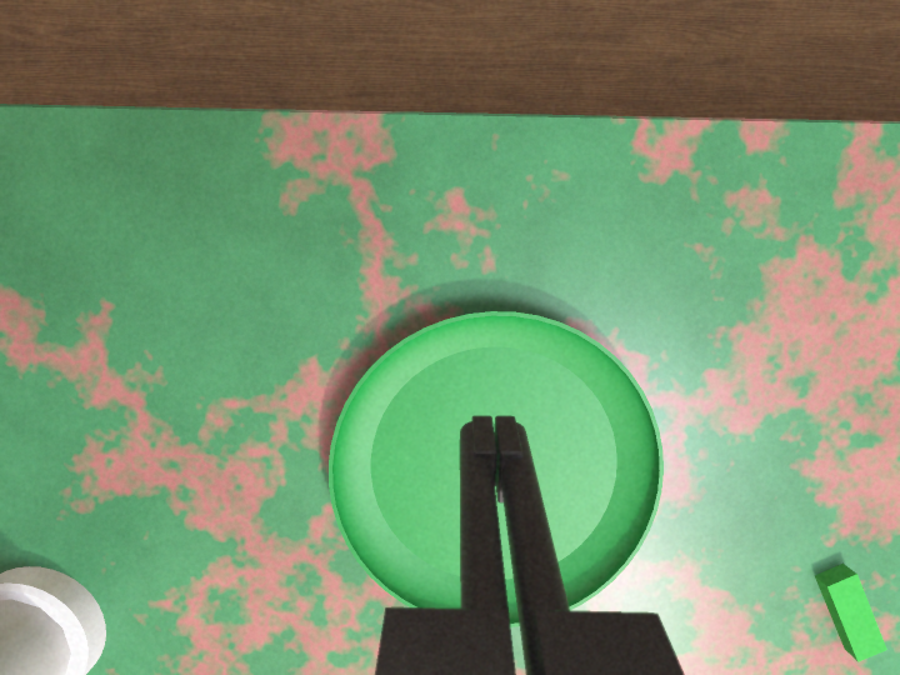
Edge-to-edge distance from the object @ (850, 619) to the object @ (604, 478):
13 centimetres
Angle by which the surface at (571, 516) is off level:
0°
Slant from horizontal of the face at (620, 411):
23°
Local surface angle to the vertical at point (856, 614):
90°
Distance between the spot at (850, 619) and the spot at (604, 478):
19 centimetres
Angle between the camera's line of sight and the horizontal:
81°
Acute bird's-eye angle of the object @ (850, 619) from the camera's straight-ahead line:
22°
